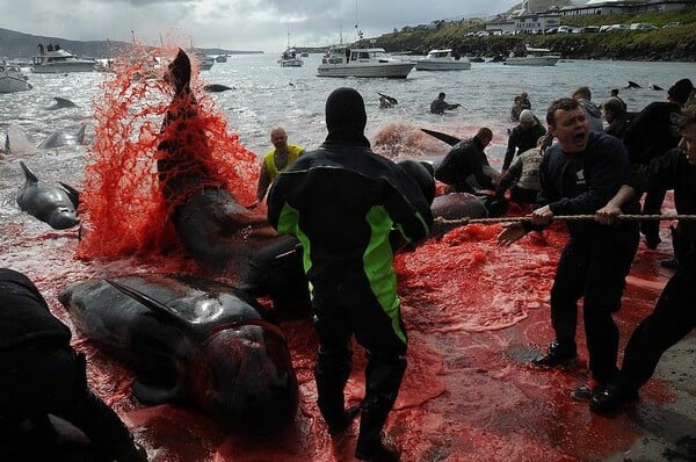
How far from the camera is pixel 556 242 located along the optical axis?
28.1 ft

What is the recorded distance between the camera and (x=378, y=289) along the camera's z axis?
143 inches

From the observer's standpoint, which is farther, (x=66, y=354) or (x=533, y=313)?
(x=533, y=313)

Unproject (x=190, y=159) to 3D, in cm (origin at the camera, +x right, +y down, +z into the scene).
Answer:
(-237, -107, 865)

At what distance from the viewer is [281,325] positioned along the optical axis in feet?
20.4

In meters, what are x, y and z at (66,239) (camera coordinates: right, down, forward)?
(-4.92, 0.15, 10.05)

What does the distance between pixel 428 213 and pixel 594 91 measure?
40.0 meters

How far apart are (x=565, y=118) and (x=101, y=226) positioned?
25.4 feet

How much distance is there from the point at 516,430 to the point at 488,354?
3.92 ft

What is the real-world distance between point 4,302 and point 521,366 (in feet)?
13.4

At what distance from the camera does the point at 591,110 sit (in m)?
8.24

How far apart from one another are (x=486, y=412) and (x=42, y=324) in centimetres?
323

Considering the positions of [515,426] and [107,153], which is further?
[107,153]

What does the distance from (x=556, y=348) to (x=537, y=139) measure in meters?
7.03

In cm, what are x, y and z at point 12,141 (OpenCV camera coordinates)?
(-1207, -323, 2062)

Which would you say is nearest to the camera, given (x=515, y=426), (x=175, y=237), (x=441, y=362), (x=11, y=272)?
(x=11, y=272)

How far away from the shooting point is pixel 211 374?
440 cm

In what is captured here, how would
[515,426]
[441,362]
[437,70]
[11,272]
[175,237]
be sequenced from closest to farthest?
[11,272] → [515,426] → [441,362] → [175,237] → [437,70]

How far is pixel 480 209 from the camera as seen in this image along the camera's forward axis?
9.38 m

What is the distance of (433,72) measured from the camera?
70.1 metres

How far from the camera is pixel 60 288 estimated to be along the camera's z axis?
771 cm

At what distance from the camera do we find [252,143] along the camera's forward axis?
2239cm

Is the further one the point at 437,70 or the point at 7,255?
the point at 437,70
